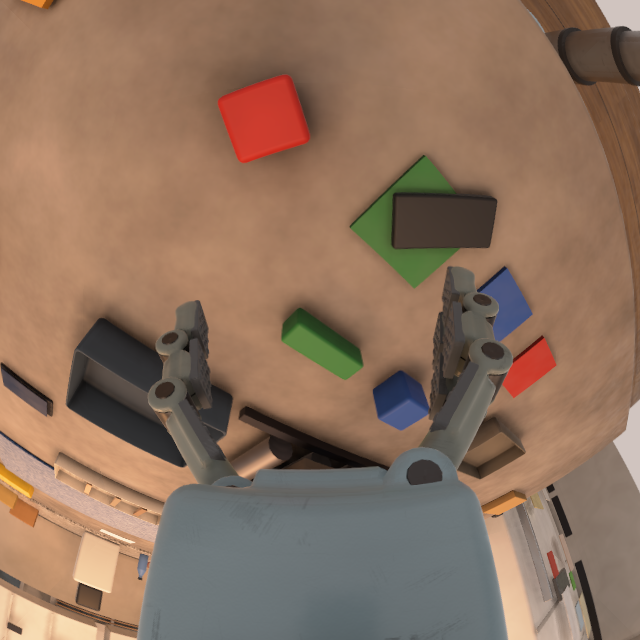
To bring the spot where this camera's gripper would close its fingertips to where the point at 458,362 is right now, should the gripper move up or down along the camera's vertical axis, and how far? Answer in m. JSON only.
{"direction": "down", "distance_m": 0.020}

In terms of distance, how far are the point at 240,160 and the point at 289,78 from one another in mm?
62

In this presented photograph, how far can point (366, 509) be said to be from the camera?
0.047 m

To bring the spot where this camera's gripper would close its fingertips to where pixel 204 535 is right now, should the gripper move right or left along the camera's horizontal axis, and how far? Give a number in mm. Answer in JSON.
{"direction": "left", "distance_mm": 22}

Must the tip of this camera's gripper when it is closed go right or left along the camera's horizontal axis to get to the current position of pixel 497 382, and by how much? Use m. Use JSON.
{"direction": "right", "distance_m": 0.054}

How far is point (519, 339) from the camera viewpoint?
0.342 meters

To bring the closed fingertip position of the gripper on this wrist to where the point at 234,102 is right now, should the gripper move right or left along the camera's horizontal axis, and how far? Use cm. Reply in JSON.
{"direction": "left", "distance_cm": 5.3}

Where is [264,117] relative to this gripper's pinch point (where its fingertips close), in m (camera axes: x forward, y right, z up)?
(0.010, -0.035, 0.120)

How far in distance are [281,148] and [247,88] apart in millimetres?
47

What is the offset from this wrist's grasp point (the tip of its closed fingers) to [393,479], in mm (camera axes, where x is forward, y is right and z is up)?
(-92, 14, -37)

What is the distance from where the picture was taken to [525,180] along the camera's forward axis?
0.222 metres

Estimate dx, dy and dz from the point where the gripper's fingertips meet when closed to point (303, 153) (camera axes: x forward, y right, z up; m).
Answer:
(0.068, -0.014, 0.126)

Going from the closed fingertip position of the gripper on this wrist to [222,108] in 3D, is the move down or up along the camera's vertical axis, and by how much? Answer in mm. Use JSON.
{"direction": "up", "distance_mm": 127}

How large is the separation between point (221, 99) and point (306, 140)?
0.203 feet

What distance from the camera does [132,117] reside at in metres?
0.179

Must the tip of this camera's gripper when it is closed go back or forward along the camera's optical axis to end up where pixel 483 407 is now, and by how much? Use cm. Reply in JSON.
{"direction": "back", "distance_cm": 7.3}

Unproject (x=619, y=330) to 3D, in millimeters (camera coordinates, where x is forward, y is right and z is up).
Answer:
(350, 535, -19)

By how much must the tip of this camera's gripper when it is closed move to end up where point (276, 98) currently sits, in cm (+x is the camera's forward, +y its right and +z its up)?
(0.3, -2.7, 13.0)

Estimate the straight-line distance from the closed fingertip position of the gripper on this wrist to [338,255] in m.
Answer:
0.134

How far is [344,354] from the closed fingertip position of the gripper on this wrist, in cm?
16.1
